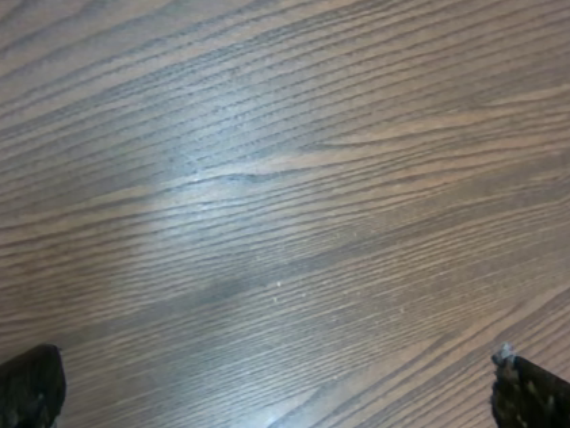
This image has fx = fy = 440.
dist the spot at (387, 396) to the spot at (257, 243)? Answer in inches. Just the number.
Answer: 6.0
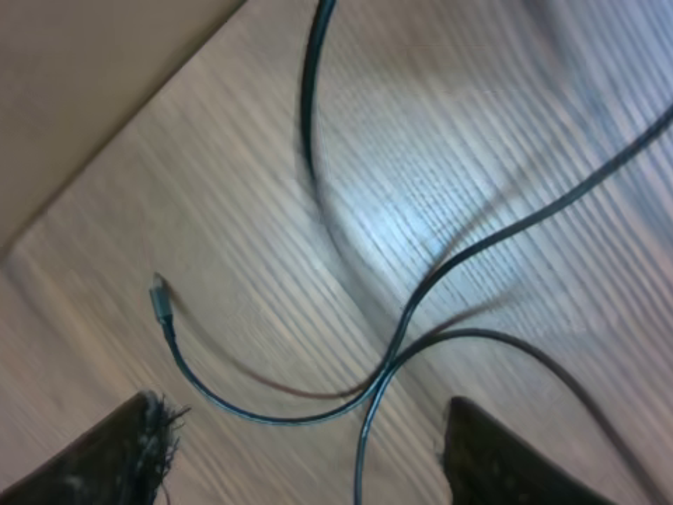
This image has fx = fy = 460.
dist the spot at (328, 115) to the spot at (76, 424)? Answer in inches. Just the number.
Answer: 13.4
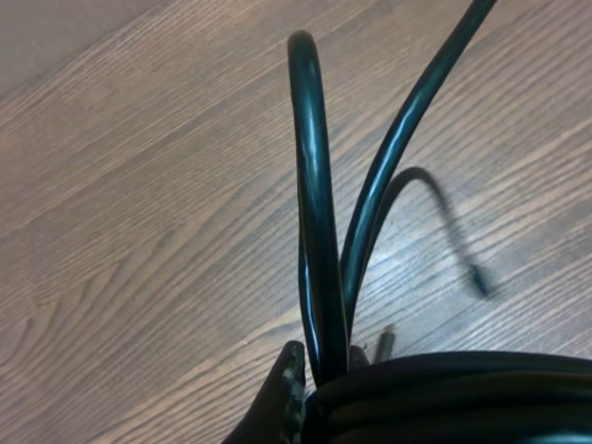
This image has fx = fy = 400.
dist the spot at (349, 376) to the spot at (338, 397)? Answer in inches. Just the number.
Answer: 0.3
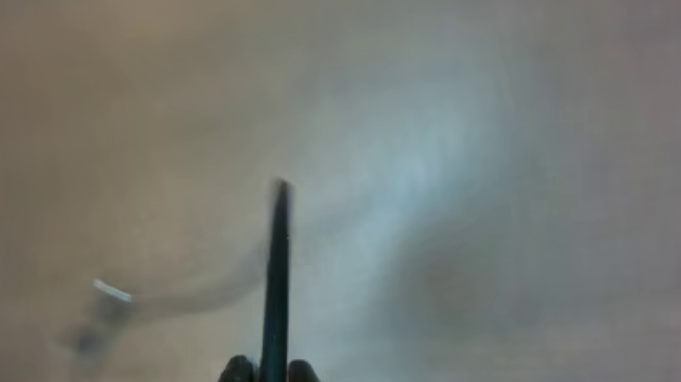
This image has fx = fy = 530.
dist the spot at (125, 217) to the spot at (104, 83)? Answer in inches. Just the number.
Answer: 4.6
